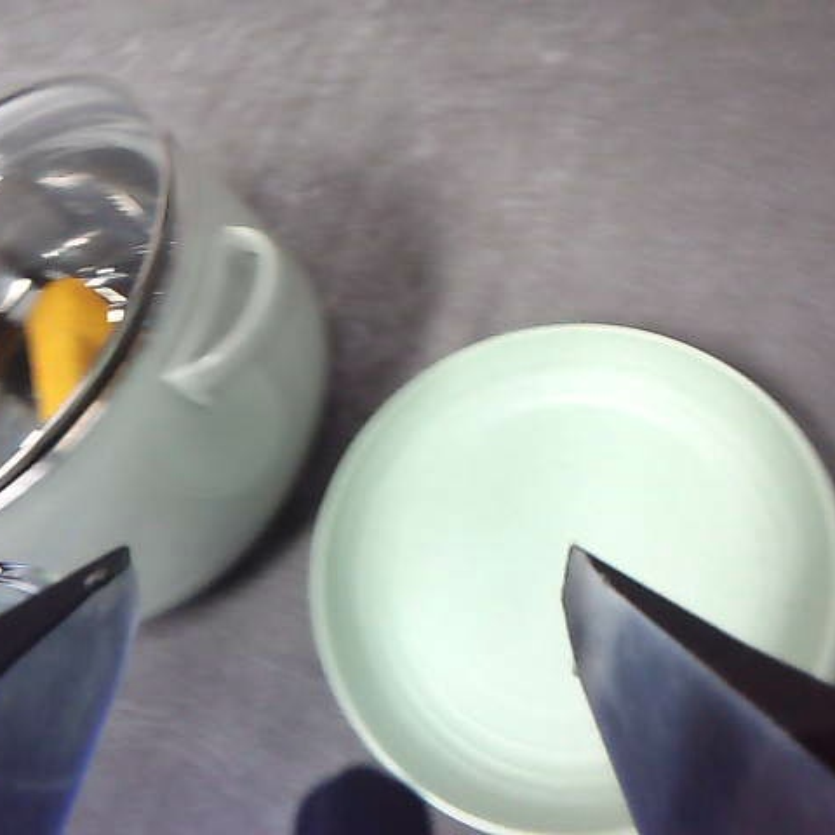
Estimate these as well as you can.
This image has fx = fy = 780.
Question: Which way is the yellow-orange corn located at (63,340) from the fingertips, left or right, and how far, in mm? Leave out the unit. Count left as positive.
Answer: +144

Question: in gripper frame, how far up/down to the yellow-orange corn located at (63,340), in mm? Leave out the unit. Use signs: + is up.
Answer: -35

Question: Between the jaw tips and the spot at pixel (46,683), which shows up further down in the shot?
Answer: the spot at pixel (46,683)

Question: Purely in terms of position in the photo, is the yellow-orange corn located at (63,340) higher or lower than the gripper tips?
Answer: higher

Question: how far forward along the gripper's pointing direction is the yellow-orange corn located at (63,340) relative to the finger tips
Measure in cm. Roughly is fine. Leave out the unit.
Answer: 27

